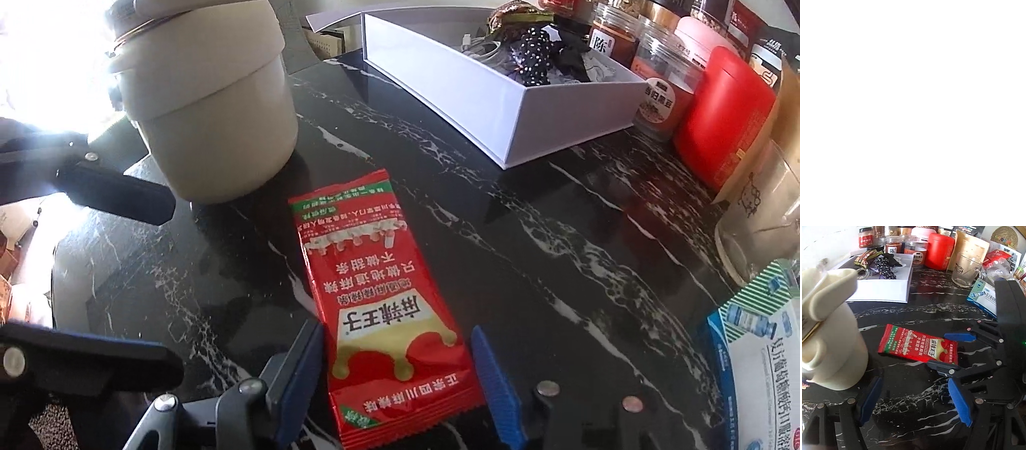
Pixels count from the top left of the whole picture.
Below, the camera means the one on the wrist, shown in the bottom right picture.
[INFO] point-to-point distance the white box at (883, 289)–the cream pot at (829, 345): 21.7 cm
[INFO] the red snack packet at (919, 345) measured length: 15.4 cm
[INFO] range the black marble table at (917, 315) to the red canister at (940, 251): 33.6 cm
